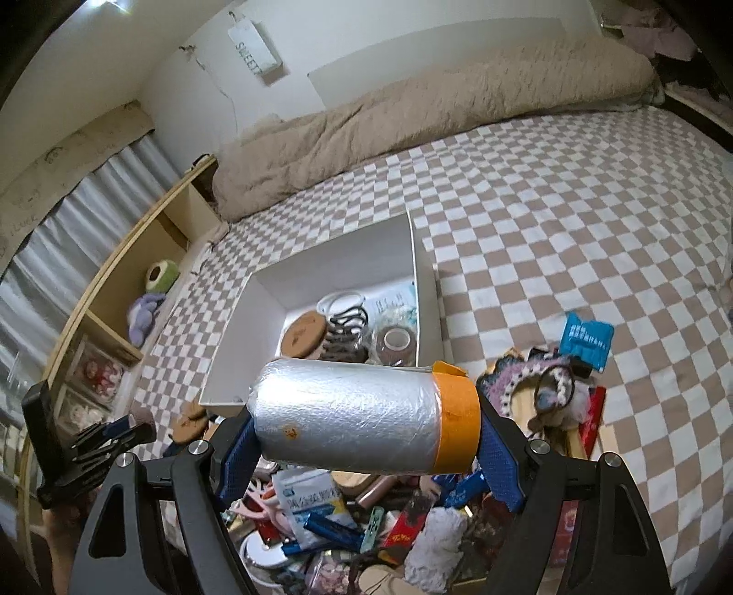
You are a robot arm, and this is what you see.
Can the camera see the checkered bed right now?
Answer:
Yes.
